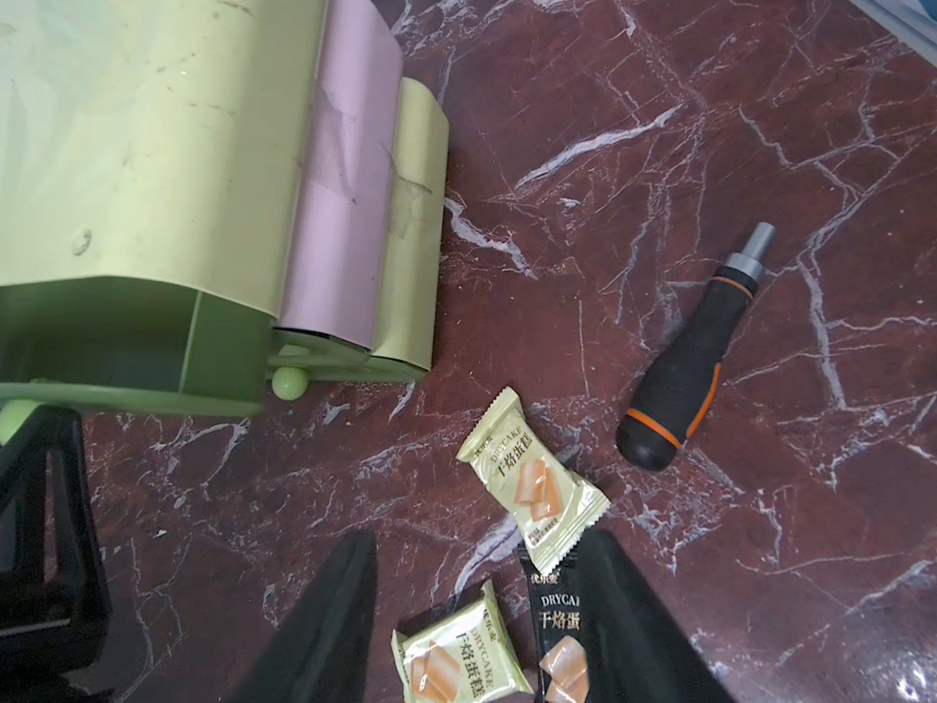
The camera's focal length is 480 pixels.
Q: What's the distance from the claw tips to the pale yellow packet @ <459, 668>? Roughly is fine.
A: Roughly 23cm.
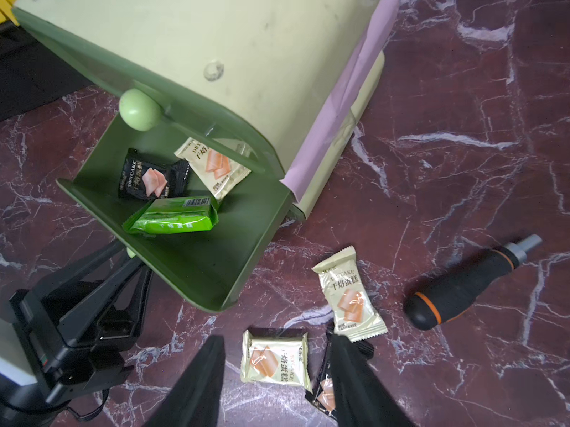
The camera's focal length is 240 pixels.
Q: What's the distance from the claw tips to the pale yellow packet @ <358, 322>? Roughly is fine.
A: Roughly 19cm.
